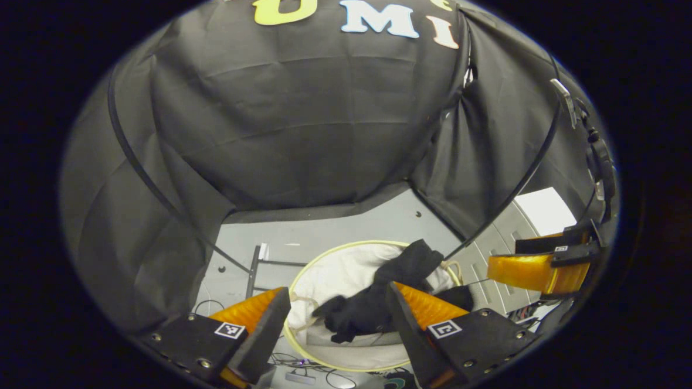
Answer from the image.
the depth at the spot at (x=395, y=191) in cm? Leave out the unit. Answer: 115.3
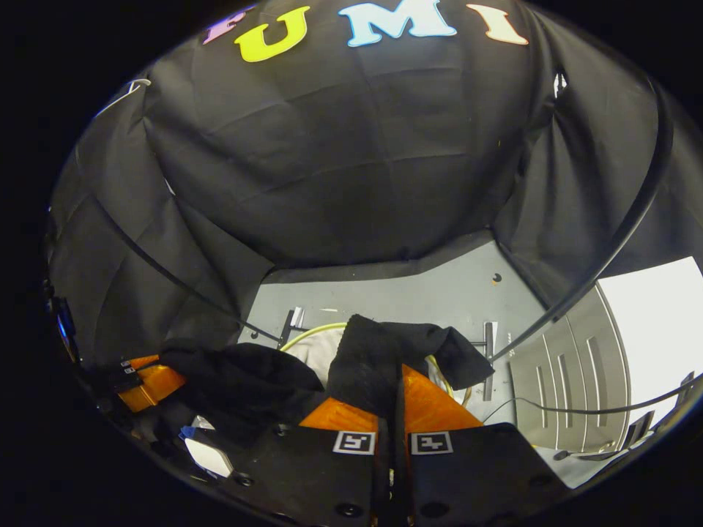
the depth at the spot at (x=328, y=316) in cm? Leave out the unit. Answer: 95.4
